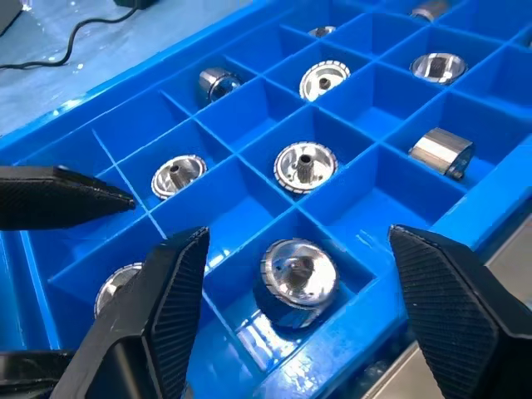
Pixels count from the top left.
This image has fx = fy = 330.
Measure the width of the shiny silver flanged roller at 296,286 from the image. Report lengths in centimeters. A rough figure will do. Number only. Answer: 4
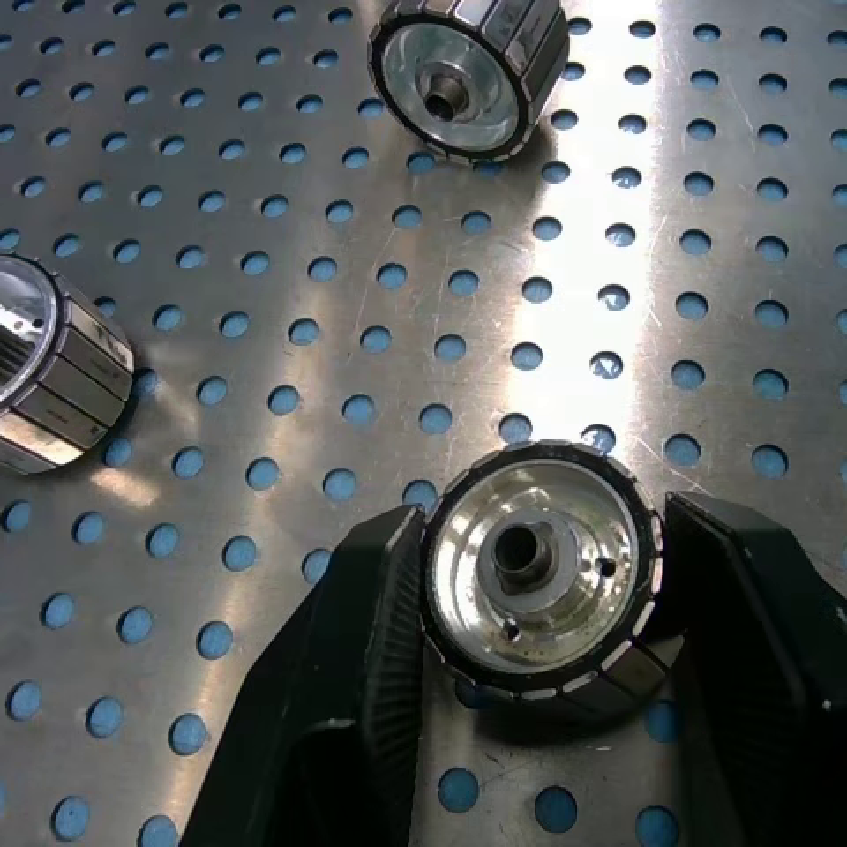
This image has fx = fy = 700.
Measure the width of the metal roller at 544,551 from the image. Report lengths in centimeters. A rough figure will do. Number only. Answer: 3
